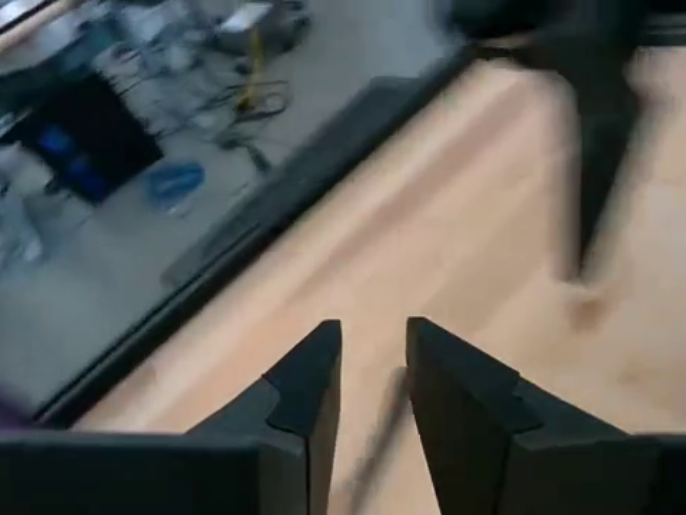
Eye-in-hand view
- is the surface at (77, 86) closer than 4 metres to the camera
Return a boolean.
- true
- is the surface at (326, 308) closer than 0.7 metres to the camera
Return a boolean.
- true
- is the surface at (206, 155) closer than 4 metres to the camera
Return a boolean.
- true
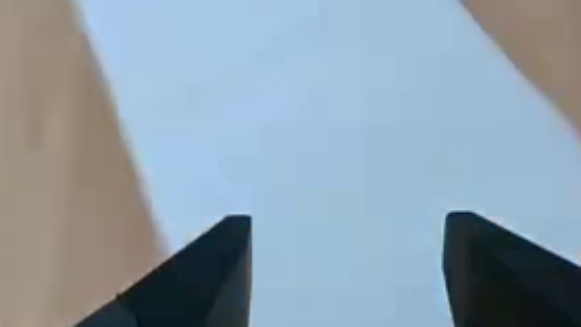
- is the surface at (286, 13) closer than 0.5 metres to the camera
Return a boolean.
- true
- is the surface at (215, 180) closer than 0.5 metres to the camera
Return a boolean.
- true
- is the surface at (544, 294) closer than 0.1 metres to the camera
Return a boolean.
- true
